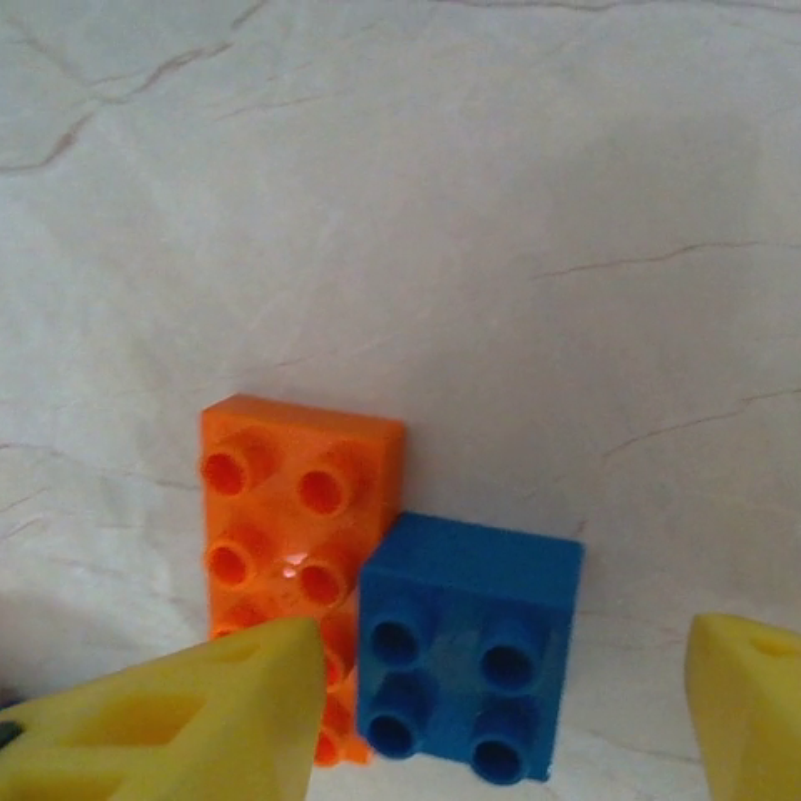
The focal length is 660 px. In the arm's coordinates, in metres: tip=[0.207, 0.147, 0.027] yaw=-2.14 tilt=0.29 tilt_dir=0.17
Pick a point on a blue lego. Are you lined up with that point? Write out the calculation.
Blue lego: at (464, 604)
Where the gripper would land: (503, 650)
Offset right in the image ≈ -0.005 m
Offset up in the image ≈ 0.006 m
Image right, in the arm's axes = (cos(yaw), sin(yaw)) = (cos(-2.14), sin(-2.14)) = (-0.539, -0.842)
Image up, in the arm's axes = (-sin(yaw), cos(yaw)) = (0.842, -0.539)
Move = offset right * image right + offset up * image up = -0.005 * (-0.539, -0.842) + 0.006 * (0.842, -0.539) = (0.008, 0.001) m
Target = tip + move = (0.207, 0.147) + (0.008, 0.001) = (0.215, 0.148) m
Distance to move = sqrt(0.008^2 + 0.001^2) = 0.008 m
Lined up (within 0.02 m)? 0.008 < 0.02, so yes
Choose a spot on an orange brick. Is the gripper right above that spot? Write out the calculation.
Orange brick: at (302, 483)
Where the gripper would land: (503, 650)
Offset right in the image ≈ -0.031 m
Offset up in the image ≈ 0.021 m
Image right, in the arm's axes = (cos(yaw), sin(yaw)) = (cos(-2.14), sin(-2.14)) = (-0.539, -0.842)
Image up, in the arm's axes = (-sin(yaw), cos(yaw)) = (0.842, -0.539)
Move = offset right * image right + offset up * image up = -0.031 * (-0.539, -0.842) + 0.021 * (0.842, -0.539) = (0.034, 0.015) m
Target = tip + move = (0.207, 0.147) + (0.034, 0.015) = (0.241, 0.162) m
Distance to move = sqrt(0.034^2 + 0.015^2) = 0.037 m
Lined up (within 0.02 m)? 0.037 >= 0.02, so no
